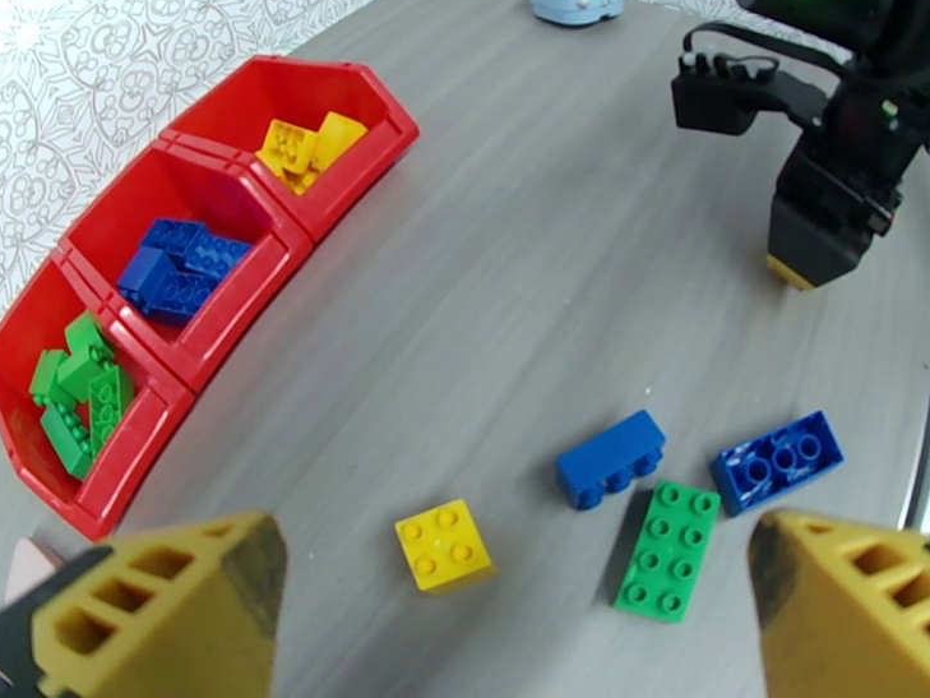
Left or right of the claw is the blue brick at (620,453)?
Right.
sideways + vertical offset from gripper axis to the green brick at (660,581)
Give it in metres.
0.065 m to the right, 0.117 m down.
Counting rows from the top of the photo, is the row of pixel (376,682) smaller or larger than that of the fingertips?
Larger.
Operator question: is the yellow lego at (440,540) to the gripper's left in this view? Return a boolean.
True
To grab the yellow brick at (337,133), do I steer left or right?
Left.
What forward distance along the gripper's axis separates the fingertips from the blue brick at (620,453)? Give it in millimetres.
About 109 mm.
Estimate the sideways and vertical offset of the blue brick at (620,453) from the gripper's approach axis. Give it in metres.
0.049 m to the right, 0.081 m down.
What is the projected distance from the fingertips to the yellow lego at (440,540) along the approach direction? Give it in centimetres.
About 7.5 cm.
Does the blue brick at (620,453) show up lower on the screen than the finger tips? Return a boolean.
False.
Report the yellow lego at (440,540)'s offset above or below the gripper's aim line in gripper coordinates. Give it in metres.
0.098 m down.
